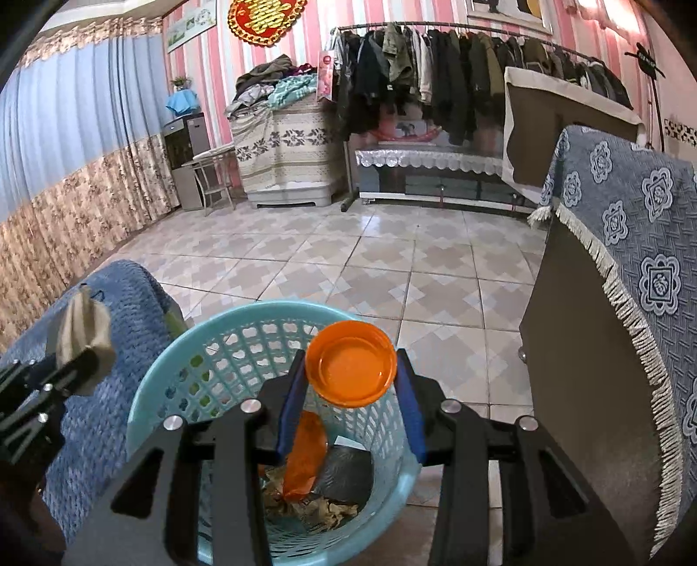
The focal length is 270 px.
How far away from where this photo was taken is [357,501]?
0.806 ft

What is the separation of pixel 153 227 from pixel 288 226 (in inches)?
69.77

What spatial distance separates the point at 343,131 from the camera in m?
1.454

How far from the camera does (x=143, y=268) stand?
457mm

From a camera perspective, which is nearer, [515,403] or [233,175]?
[515,403]

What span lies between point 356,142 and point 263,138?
0.688 meters

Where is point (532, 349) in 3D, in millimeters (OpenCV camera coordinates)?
(518, 181, 615)

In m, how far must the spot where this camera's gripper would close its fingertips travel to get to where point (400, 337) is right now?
0.772

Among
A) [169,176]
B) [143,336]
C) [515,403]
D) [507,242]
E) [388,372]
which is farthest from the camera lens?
[169,176]

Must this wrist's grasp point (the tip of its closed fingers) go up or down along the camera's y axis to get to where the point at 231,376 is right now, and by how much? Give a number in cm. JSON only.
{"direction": "down", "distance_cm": 7.2}

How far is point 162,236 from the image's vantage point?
6.415 ft

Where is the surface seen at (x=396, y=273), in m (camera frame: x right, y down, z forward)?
(0.202, -0.053, 1.163)

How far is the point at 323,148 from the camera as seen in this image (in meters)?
1.661

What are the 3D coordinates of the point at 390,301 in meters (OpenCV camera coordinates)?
(0.156, 0.060, 1.022)

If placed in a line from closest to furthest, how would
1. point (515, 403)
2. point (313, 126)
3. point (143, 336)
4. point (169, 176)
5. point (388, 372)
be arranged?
point (388, 372) → point (143, 336) → point (515, 403) → point (313, 126) → point (169, 176)

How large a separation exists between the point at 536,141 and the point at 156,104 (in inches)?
133.37

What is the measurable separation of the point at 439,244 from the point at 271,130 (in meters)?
1.376

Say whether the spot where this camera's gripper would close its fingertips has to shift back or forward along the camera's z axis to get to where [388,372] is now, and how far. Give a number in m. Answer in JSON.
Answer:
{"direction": "back", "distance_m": 0.019}

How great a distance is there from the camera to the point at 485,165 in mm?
1458

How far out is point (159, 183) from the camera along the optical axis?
2.196 metres

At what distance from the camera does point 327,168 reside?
177.6cm

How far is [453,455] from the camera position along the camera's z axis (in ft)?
0.181

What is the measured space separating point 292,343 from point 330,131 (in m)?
1.768

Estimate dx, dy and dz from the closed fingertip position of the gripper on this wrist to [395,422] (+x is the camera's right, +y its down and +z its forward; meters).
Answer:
(0.040, 0.085, 0.085)

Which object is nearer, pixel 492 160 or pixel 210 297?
pixel 210 297

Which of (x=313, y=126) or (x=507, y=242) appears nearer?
(x=507, y=242)

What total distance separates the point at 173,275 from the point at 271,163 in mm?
1047
